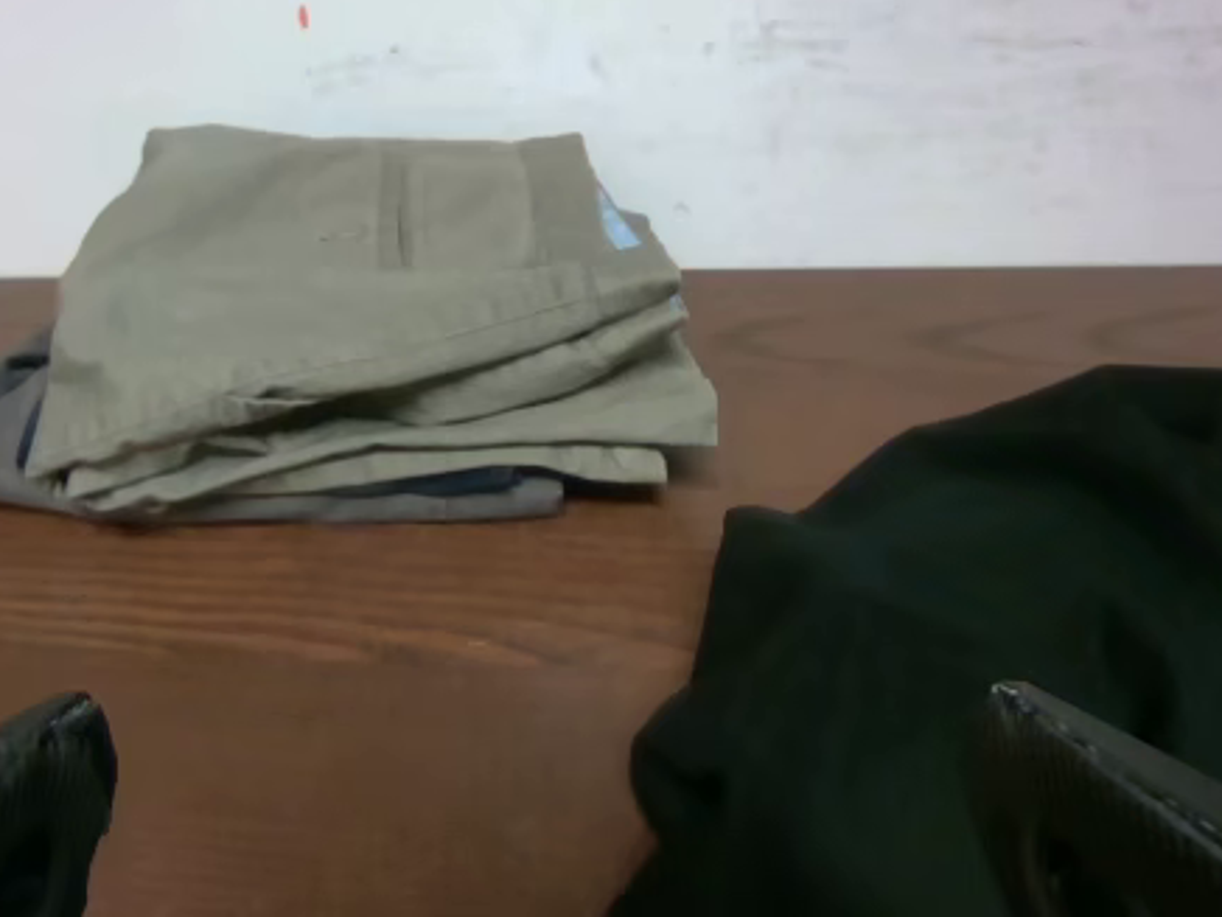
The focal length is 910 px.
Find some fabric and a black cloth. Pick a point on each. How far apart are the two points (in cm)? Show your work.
Fabric: at (362, 312), depth ~ 37.4 cm
Black cloth: at (1142, 539), depth ~ 26.0 cm
Gap in the image plane ~ 25.9 cm
Depth gap = 37.4 - 26.0 = 11.4 cm
Distance = sqrt(gap in the image plane**2 + depth gap**2) = sqrt(25.9**2 + 11.4**2) = 28.3 cm
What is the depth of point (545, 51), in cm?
55.1
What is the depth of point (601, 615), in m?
0.344
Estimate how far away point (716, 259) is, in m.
0.610
